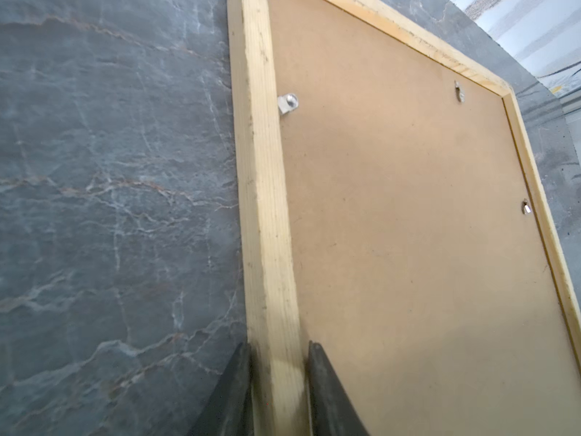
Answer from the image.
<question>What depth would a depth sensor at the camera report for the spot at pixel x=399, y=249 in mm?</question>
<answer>It's 143 millimeters away.</answer>
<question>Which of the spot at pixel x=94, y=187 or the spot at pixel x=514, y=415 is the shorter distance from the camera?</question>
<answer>That would be the spot at pixel x=94, y=187.</answer>
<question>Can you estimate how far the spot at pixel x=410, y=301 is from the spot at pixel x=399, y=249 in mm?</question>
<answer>About 27 millimeters.</answer>
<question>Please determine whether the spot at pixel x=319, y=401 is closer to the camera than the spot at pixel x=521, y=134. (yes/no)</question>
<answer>yes</answer>
